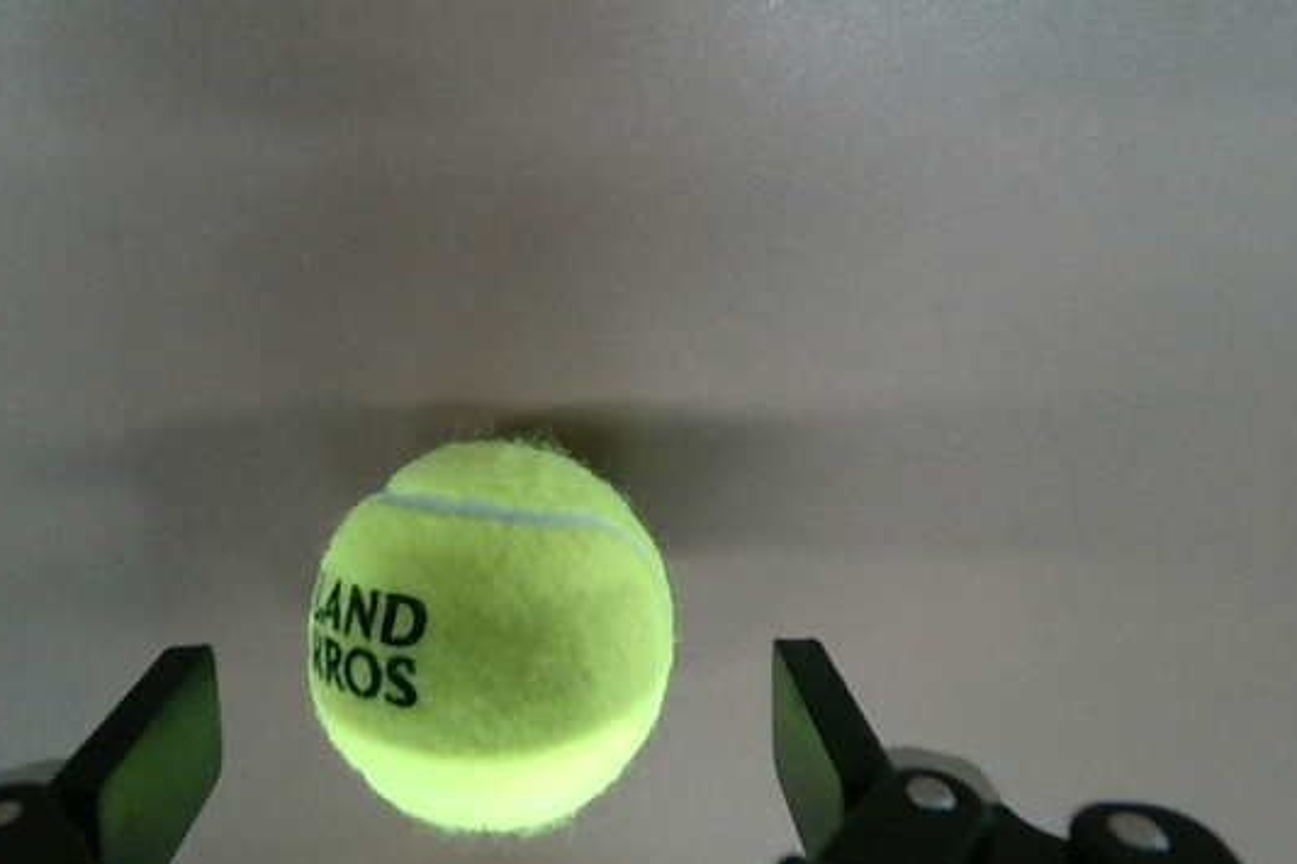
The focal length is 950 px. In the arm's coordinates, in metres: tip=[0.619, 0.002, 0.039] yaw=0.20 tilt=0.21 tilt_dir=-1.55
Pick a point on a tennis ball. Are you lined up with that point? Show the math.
Tennis ball: at (490, 614)
Where the gripper would land: (496, 658)
Offset right in the picture ≈ 0.000 m
Offset up in the picture ≈ 0.015 m
Picture right, in the arm's axes = (cos(yaw), sin(yaw)) = (cos(0.20), sin(0.20)) = (0.980, 0.199)
Picture up, in the arm's axes = (-sin(yaw), cos(yaw)) = (-0.199, 0.980)
Move = offset right × picture right + offset up × picture up = 0.000 × (0.980, 0.199) + 0.015 × (-0.199, 0.980) = (-0.003, 0.015) m
New position = tip + move = (0.619, 0.002) + (-0.003, 0.015) = (0.616, 0.017) m
Distance to move = √((-0.003)² + 0.015²) = 0.015 m
Lined up (within 0.02 m)? 0.015 < 0.02, so yes
